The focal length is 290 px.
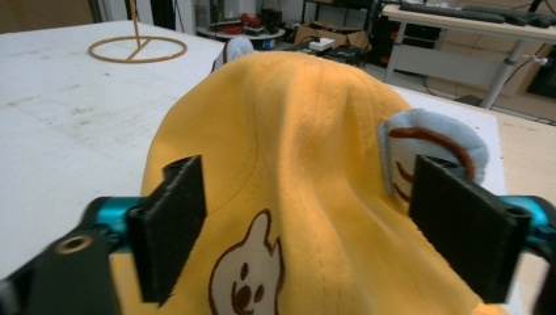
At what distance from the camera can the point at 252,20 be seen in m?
2.868

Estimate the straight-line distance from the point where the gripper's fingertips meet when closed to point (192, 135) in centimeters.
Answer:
5.1

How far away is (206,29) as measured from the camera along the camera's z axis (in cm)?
290.6

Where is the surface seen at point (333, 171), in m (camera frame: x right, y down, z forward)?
(0.021, 0.005, 0.106)

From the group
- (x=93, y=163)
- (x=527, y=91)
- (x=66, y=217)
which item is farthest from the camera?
(x=527, y=91)

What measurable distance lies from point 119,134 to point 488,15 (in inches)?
64.79

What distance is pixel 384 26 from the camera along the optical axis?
2.549 metres

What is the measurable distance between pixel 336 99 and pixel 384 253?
0.061m

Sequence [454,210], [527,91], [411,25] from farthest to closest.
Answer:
1. [411,25]
2. [527,91]
3. [454,210]

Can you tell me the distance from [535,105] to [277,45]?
2325 mm

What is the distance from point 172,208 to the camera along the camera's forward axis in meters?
0.073

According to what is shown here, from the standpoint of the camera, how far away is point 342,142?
105 mm

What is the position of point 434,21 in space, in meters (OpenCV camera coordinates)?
(0.668, -0.577, 1.207)

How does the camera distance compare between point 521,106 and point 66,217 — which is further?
point 521,106

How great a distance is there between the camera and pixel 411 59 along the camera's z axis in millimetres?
1684

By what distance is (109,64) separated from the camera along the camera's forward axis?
0.431 m

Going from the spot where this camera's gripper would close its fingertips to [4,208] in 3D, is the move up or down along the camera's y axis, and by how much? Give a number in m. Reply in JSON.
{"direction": "down", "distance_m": 0.029}

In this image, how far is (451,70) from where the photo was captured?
1.633 m

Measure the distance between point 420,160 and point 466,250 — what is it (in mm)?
27

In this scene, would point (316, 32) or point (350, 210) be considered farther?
point (316, 32)

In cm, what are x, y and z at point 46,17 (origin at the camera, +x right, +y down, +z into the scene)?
(-137.4, -82.5, 168.1)

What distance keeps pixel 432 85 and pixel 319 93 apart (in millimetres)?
2682

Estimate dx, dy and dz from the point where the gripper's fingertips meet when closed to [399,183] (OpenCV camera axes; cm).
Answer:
(4.0, 0.4, 0.3)

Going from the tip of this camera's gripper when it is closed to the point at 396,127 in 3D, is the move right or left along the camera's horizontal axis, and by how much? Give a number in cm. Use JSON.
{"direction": "right", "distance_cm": 3.5}

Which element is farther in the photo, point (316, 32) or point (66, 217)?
point (316, 32)

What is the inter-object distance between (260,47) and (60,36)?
8.662 feet

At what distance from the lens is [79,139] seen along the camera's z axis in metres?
0.267
